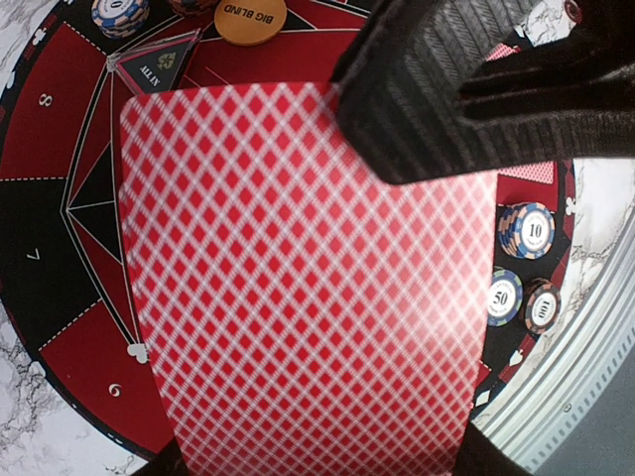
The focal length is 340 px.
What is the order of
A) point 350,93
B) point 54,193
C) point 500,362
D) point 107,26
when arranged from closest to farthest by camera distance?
point 350,93 → point 107,26 → point 54,193 → point 500,362

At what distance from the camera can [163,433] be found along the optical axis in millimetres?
209

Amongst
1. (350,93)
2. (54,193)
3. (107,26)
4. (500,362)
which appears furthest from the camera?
(500,362)

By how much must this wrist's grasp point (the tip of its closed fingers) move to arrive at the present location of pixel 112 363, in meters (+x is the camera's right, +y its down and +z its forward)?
(-0.154, 0.033, 0.107)

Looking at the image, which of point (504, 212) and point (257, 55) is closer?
point (257, 55)

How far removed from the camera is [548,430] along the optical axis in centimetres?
25.3

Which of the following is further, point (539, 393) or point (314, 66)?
point (539, 393)

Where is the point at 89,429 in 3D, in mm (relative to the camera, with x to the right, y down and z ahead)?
(-197, 156, 204)

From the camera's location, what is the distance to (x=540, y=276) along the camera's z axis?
0.739ft

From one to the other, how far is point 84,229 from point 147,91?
0.333 feet

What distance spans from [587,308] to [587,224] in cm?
7.9

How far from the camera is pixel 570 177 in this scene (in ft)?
0.726

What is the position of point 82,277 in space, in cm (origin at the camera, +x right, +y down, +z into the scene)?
(-16.8, 2.3, 19.2)

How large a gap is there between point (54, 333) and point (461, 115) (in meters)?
0.285

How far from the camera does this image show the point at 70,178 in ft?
0.604

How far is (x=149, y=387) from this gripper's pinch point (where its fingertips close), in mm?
176

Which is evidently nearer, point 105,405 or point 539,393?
point 105,405

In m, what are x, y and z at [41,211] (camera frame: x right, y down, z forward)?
(-0.206, -0.024, 0.183)

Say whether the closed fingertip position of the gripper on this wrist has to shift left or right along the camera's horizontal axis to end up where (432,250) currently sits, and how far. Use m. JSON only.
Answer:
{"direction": "right", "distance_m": 0.016}

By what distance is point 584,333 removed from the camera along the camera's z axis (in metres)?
0.244

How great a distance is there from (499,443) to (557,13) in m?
0.410

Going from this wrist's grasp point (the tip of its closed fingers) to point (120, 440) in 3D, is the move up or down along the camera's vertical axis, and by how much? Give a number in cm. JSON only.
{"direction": "down", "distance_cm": 10.7}

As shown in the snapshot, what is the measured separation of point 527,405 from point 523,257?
0.150 metres

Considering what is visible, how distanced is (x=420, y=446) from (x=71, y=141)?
25.8 cm

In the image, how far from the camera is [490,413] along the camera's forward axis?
238 millimetres

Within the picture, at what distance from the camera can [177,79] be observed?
0.184 meters

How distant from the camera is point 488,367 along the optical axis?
22.9 cm
